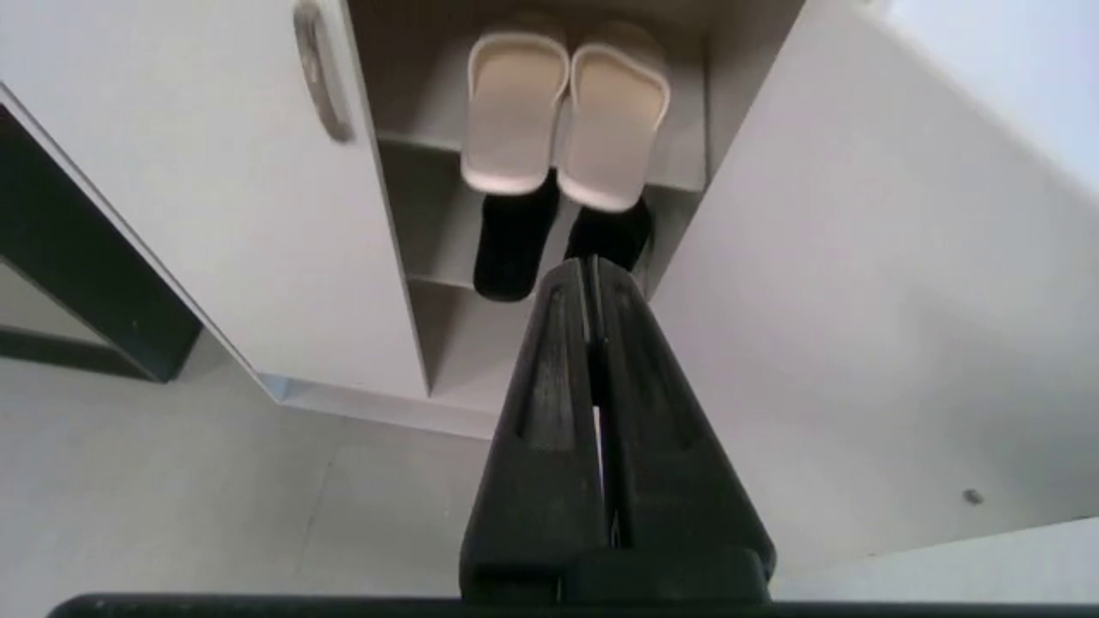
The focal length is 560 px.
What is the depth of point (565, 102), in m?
0.561
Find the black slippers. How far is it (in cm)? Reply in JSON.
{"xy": [512, 253], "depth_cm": 74.9}
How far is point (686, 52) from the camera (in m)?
0.576
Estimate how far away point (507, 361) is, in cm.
95.1
